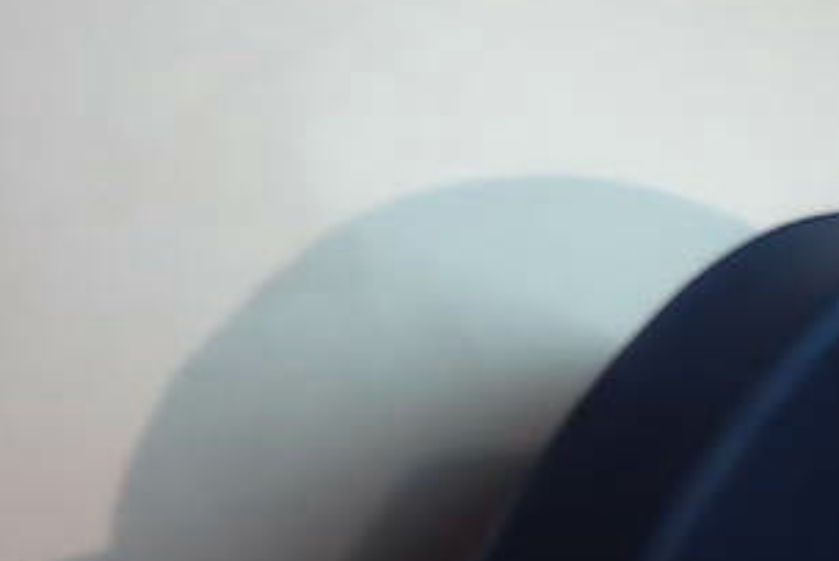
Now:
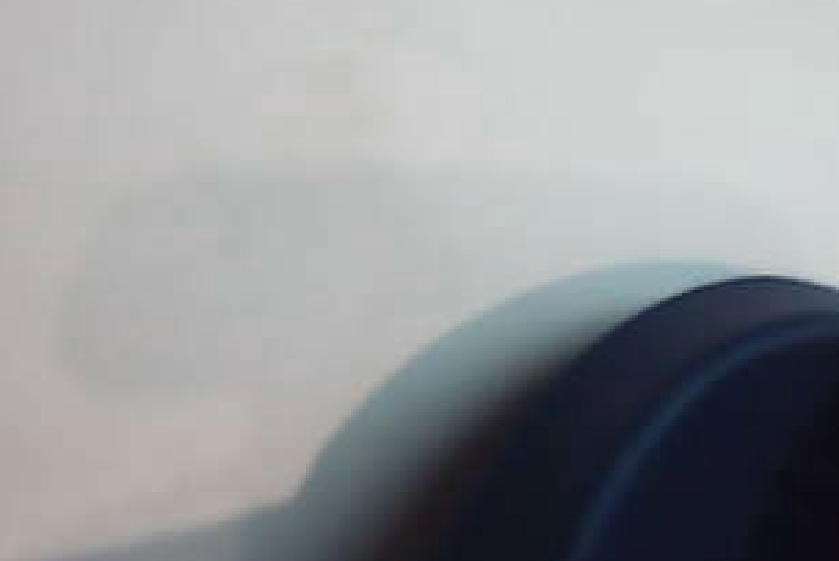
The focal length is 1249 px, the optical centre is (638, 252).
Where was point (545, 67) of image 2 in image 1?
[484, 112]
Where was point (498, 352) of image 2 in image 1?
[387, 380]
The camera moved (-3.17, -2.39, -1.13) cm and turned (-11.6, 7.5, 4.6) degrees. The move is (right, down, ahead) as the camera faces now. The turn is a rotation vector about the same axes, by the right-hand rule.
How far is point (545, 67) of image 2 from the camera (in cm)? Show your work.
In image 1: (484, 112)
Lens distortion: small
With the camera's turn undone = (484, 112) rotated by (11.6, -7.5, -4.6) degrees = (281, -140)
Shift in x = 281 - 545 = -264 px
Pixels from centre = 281 - 638 = -357 px
Depth = (focal length · move right - pixels from centre · move ahead) / shift = (1249 · (-3.17) - (-357) · (-1.13)) / (-264) = (-3959.33 - 403.41) / (-264) = -4362.74 / (-264) = 16.5 cm
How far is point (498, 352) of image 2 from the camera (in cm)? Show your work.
In image 1: (387, 380)
Lens distortion: small
With the camera's turn undone = (387, 380) rotated by (11.6, -7.5, -4.6) degrees = (213, 153)
Shift in x = 213 - 498 = -285 px
Pixels from centre = 213 - 638 = -425 px
Depth = (focal length · move right - pixels from centre · move ahead) / shift = (1249 · (-3.17) - (-425) · (-1.13)) / (-285) = (-3959.33 - 480.25) / (-285) = -4439.58 / (-285) = 15.6 cm
